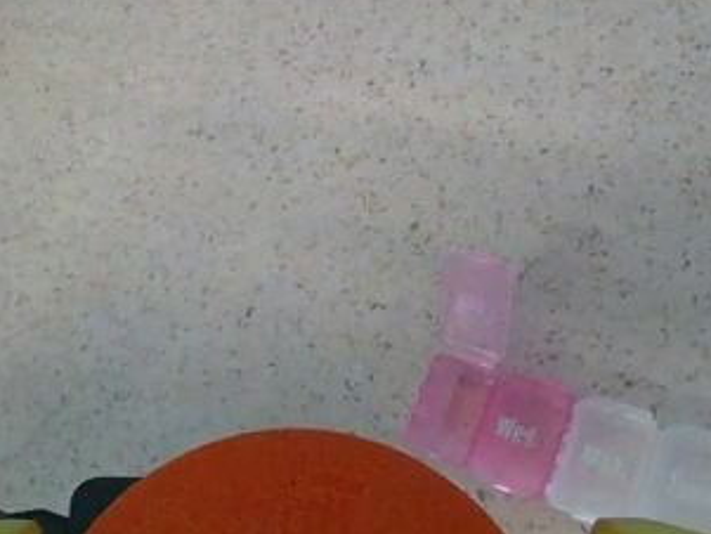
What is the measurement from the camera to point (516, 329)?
36.8 cm

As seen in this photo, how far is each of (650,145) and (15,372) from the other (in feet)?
1.068

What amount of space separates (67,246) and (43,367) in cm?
6.7

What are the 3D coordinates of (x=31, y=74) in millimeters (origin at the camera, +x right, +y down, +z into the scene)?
(-202, -120, 562)

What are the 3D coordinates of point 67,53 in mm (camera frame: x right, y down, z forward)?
(-178, -132, 555)

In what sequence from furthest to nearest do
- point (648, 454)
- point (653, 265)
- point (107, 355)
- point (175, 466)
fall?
point (107, 355) > point (653, 265) > point (648, 454) > point (175, 466)

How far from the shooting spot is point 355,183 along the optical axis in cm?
42.7

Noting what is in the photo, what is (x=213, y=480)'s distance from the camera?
0.276 ft

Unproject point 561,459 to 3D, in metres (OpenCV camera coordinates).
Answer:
(0.069, 0.065, 0.319)

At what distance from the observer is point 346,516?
8.3 centimetres

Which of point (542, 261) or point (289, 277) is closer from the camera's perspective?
point (542, 261)

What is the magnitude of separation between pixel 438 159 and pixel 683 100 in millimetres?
104

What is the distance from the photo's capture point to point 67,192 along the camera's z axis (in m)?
0.506

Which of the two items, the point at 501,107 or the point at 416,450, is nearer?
the point at 416,450

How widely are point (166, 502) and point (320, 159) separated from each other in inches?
14.36

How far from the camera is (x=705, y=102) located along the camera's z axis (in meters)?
0.371

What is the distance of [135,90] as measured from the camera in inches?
20.27

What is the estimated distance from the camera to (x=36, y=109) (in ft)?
1.790

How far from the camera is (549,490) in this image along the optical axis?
318mm

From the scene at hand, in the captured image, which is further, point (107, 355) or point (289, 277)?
point (107, 355)

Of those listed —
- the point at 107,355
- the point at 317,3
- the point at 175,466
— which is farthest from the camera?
the point at 317,3

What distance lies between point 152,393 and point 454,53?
0.212 m

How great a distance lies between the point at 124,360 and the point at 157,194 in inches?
3.51
